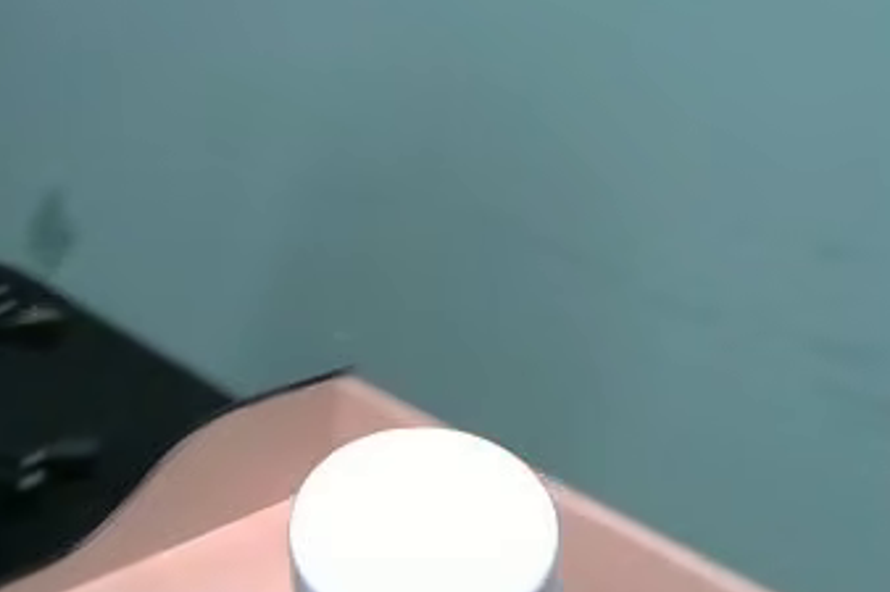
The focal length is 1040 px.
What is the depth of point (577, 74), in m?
0.51
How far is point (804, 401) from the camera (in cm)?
46.8
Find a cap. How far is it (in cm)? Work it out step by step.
Pixel: (422, 530)
Opposite edges: (293, 585), (554, 585)
Size in the image = 554 - 293 = 261 px
True size ≈ 3.2 cm
Distance = focal length · true size / size in the image = 1040 · 3.2 / 261 = 12.8 cm
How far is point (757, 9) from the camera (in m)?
0.44
